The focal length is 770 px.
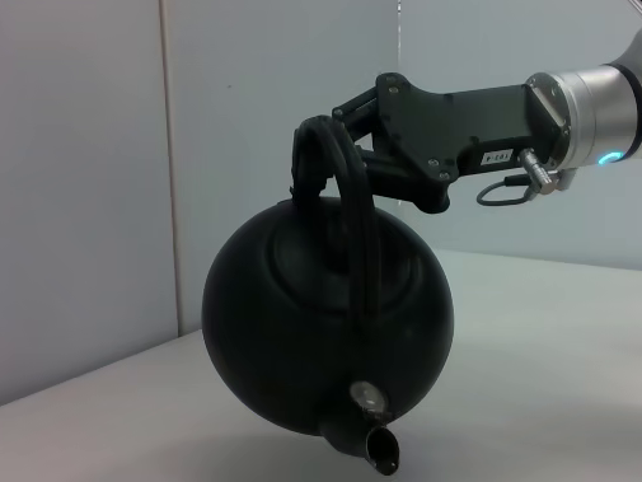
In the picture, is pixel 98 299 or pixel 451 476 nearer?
pixel 451 476

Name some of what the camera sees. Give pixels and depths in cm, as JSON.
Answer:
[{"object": "black arched handle", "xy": [359, 205], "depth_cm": 31.7}]

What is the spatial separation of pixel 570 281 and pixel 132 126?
469 millimetres

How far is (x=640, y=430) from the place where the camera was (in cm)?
45.9

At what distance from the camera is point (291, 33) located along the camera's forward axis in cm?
75.1

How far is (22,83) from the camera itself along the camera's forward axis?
1.707 ft

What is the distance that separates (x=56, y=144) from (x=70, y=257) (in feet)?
0.271

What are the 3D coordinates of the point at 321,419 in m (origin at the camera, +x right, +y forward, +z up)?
(0.000, 0.329, -0.075)

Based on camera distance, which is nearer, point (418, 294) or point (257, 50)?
point (418, 294)

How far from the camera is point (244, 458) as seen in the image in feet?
1.457

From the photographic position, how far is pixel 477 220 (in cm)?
93.4

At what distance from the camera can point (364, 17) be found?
85.7 centimetres

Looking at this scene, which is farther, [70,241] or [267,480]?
[70,241]

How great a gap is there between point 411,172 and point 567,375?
10.07 inches

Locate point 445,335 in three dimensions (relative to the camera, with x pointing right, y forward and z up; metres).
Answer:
(0.056, 0.351, -0.043)

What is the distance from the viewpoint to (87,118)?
0.565m

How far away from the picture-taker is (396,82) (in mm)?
388

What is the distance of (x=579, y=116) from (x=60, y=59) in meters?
0.353
